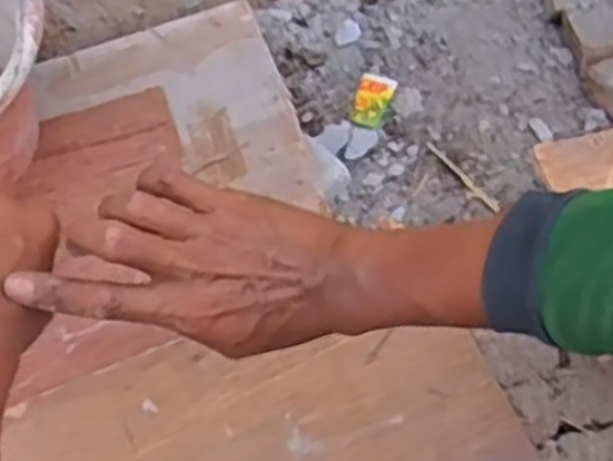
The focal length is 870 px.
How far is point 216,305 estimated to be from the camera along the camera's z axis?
469 mm

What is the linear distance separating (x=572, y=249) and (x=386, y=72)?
61.1 centimetres

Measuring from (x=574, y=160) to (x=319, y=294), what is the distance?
32.8cm

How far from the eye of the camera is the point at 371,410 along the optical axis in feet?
2.41

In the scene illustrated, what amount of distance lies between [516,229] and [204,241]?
16.6cm

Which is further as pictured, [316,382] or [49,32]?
[49,32]

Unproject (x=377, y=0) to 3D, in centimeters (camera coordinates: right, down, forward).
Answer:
(8.6, -27.6, 105.9)

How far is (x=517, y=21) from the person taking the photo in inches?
39.14

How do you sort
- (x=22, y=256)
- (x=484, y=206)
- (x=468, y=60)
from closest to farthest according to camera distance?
1. (x=22, y=256)
2. (x=484, y=206)
3. (x=468, y=60)

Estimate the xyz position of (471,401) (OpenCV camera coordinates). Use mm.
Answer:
(139, 144, 729)

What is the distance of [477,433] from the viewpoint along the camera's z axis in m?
0.71

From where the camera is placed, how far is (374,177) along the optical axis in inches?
35.09

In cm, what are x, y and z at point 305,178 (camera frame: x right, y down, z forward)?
(-0.1, -5.0, 85.2)

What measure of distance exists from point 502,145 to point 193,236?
0.48 metres

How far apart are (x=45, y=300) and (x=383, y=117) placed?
550 millimetres

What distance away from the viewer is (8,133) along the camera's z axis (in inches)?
31.63

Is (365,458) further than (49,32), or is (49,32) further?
(49,32)

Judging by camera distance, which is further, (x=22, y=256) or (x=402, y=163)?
(x=402, y=163)

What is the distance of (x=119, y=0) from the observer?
0.96 meters

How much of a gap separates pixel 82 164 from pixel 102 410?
25.8cm

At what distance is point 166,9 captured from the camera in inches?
38.89

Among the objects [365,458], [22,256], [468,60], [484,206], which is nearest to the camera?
[22,256]

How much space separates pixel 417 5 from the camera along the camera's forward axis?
101.7 cm
